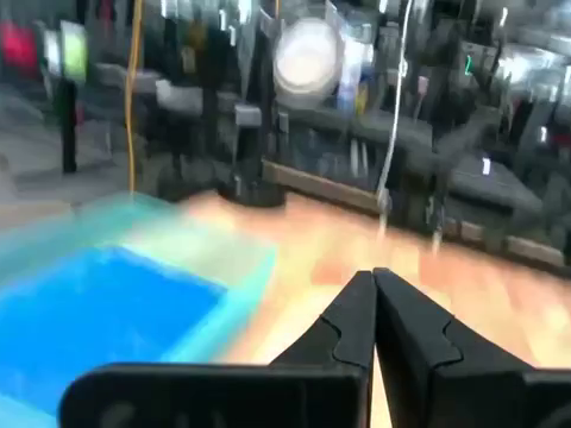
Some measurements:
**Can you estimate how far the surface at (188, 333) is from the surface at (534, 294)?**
That's roughly 56 centimetres.

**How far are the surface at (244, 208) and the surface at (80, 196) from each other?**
Around 246 centimetres, point to point.

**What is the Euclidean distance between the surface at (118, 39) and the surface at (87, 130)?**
About 111 centimetres, straight-line.

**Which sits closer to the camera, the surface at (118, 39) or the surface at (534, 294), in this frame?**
The surface at (534, 294), I think.

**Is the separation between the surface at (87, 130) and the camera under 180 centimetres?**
No

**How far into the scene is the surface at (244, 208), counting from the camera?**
About 71 centimetres from the camera.

